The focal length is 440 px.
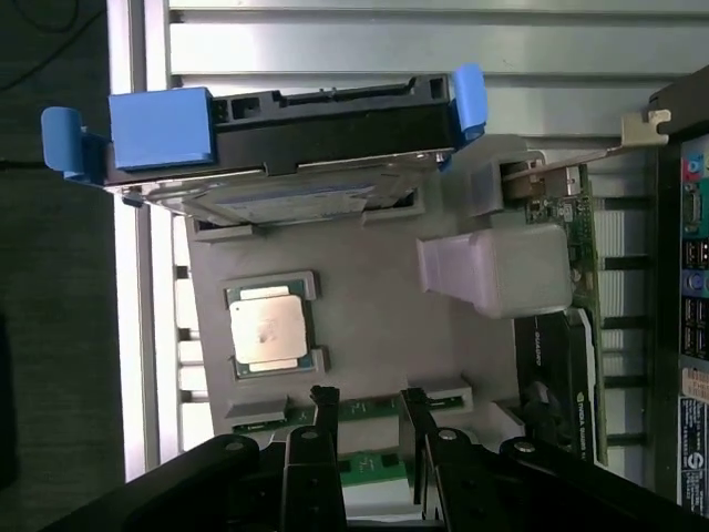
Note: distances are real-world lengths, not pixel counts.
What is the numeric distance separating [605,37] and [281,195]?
263mm

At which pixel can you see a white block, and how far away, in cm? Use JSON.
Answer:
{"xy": [499, 270], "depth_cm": 13.4}

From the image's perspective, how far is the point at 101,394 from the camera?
1106mm

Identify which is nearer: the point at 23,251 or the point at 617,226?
the point at 617,226

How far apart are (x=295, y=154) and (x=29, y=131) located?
1297 mm

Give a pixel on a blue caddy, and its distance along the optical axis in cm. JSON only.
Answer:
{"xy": [288, 144], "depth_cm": 12.1}

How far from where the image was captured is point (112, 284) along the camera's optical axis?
1.098 metres

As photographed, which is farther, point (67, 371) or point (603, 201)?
point (67, 371)

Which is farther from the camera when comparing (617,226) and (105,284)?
(105,284)

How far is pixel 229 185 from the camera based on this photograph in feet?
0.430

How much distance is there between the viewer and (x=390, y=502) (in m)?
0.284

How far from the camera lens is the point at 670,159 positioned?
0.882ft

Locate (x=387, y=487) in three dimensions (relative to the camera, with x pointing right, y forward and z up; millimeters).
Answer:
(22, 283, -141)

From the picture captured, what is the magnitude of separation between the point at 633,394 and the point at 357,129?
0.928ft

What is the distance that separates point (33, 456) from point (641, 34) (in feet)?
4.750

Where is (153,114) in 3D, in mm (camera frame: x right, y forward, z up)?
(-53, 115, 42)

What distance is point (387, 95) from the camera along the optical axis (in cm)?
12.1

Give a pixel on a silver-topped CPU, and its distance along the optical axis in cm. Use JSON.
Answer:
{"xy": [267, 333], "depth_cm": 25.6}

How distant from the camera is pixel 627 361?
0.956 feet

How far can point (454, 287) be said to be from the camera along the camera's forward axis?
0.185m
